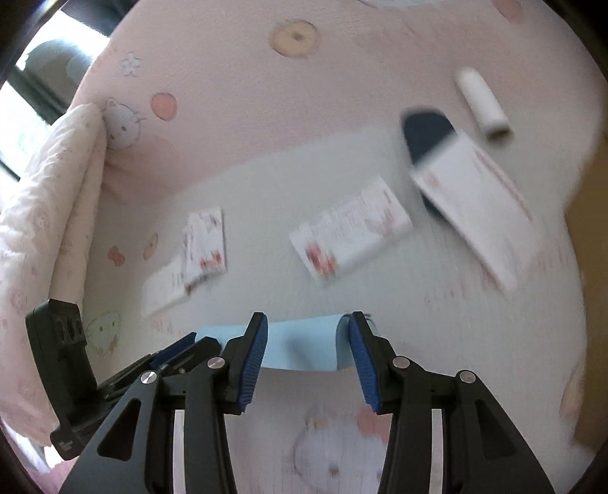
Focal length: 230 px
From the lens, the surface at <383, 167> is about 25 centimeters away.
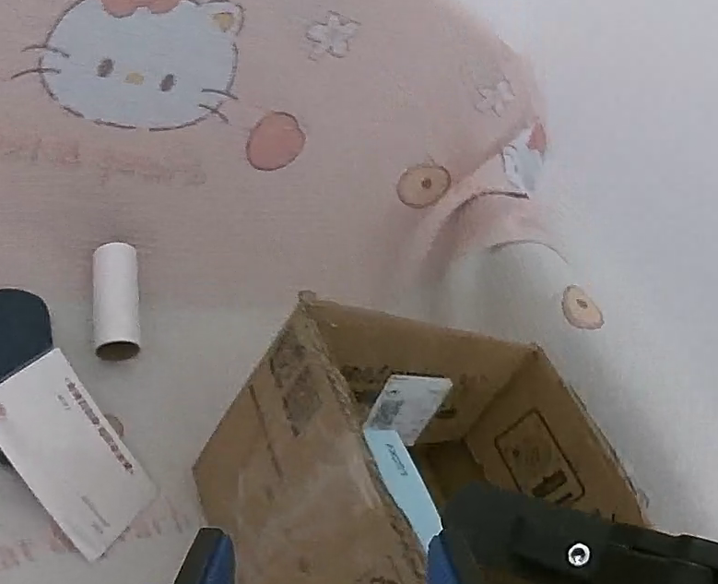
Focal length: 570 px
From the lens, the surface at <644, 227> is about 65 centimeters away.
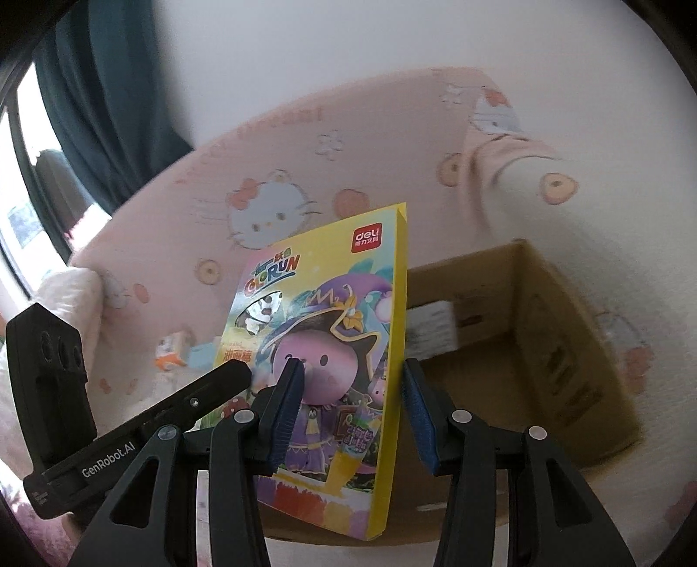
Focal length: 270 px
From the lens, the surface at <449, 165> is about 46 centimeters away.
